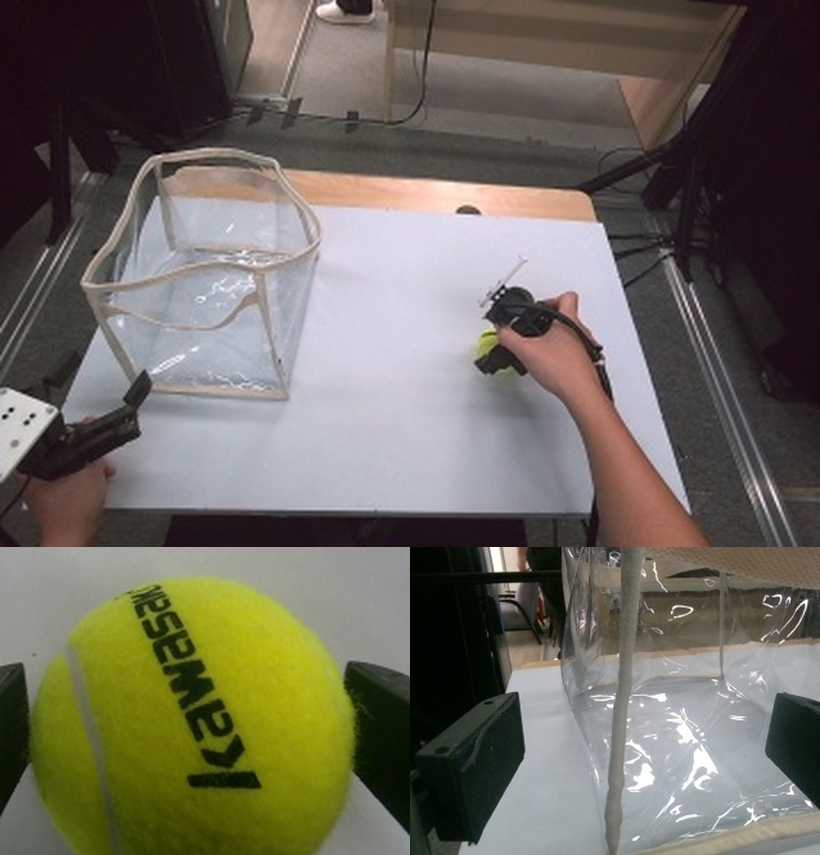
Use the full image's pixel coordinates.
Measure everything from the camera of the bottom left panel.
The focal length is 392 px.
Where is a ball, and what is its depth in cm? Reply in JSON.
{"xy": [189, 738], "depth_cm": 6.5}
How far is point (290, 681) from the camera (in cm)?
7.0
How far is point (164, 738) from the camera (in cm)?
6.6
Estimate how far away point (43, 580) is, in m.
0.117
